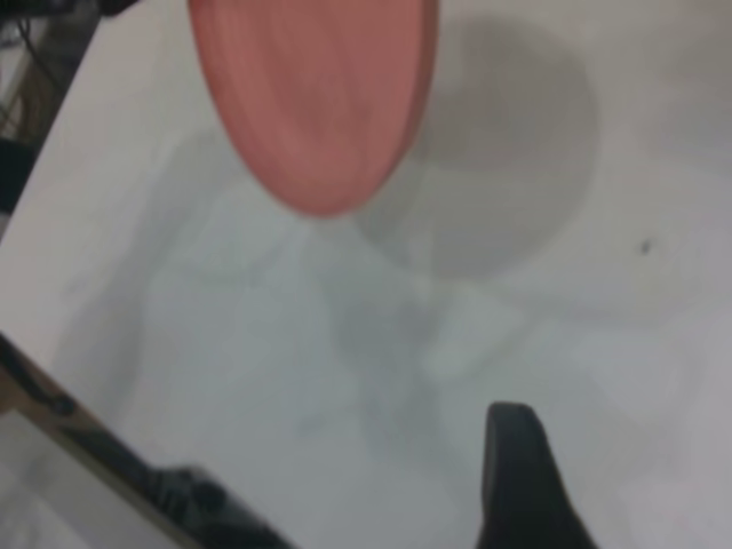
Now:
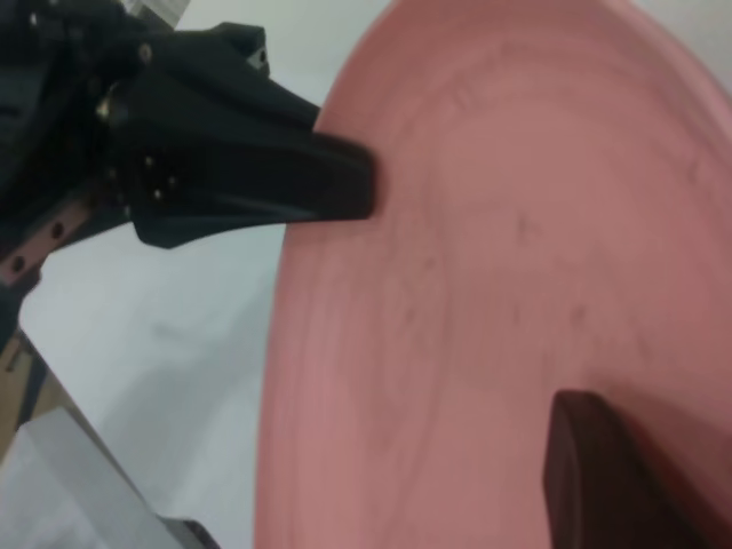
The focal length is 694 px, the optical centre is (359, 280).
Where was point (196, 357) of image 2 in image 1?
[181, 312]
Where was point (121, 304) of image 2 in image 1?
[96, 274]
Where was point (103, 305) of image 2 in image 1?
[77, 278]
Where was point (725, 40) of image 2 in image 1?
out of view
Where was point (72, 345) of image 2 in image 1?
[48, 320]
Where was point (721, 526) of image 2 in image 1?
on the gripper
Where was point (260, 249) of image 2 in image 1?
[235, 205]
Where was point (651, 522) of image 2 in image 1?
on the gripper
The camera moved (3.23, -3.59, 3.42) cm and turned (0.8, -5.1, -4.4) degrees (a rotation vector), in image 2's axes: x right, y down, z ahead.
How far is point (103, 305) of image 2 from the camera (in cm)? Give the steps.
In image 1: (77, 278)
Lens distortion: small
With the camera's turn undone = (77, 278) rotated by (-0.8, 5.1, 4.4) degrees = (147, 269)
Parallax in x = 147 - 103 = 44 px
Pixels from centre = 147 - 359 = -212 px
Depth = (focal length * move right - pixels from centre * move ahead) / parallax = (694 * 3.23 - (-212) * 3.42) / 44 = (2241.62 - (-725.04)) / 44 = 2966.66 / 44 = 67.4 cm
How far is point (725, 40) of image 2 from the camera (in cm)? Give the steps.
In image 1: out of view, so can't triangulate
Depth ~ 33.0 cm
